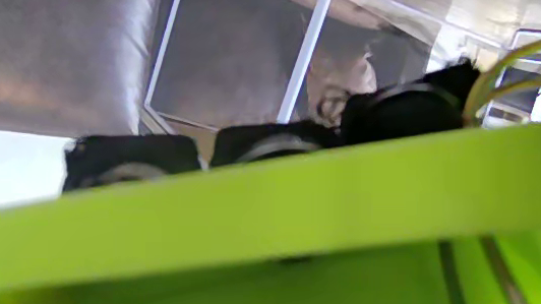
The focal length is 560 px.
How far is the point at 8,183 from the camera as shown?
42.7cm

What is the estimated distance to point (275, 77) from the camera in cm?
65.9

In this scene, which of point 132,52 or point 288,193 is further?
point 132,52

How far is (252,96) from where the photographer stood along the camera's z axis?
636 millimetres

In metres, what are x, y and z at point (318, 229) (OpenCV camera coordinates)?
(0.005, 0.009, 0.062)

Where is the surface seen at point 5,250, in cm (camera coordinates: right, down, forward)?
(-3.1, 1.2, 6.4)

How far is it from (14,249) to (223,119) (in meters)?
0.545

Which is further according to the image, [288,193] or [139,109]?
[139,109]

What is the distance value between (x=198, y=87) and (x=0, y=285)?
1.695ft

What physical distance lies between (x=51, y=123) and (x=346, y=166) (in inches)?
16.87

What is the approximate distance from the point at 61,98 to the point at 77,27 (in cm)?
5.9

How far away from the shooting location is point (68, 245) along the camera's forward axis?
2.50 inches

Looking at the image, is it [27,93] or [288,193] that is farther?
[27,93]

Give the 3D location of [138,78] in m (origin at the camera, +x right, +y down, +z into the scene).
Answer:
(-0.122, -0.068, 0.510)

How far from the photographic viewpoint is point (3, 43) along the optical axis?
403 millimetres

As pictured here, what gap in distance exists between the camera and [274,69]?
25.78 inches

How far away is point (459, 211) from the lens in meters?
0.063

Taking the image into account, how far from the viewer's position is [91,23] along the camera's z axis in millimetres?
458

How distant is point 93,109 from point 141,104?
54 mm

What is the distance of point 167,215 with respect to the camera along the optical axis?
0.064m
